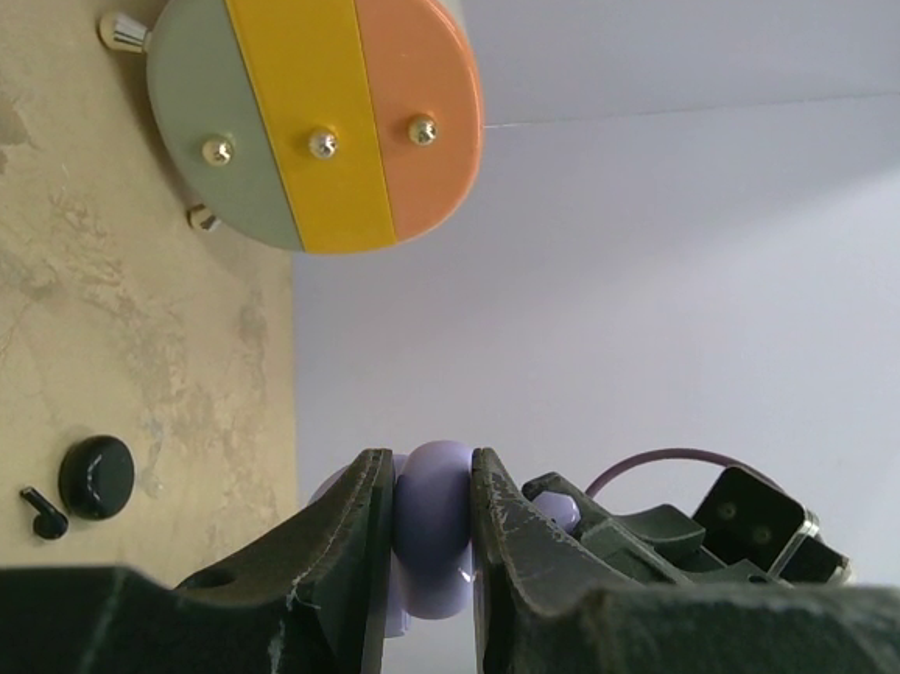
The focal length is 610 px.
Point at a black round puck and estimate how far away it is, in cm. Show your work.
Pixel: (97, 469)
Endpoints: (97, 436), (97, 519)
Apparent size = 519 - 436 = 83 px
Physical size ≈ 4.7 cm
Depth = focal length · physical size / apparent size = 610 · 4.7 / 83 = 34.5 cm
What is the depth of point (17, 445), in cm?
30.4
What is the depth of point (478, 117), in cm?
44.5
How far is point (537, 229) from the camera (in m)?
0.849
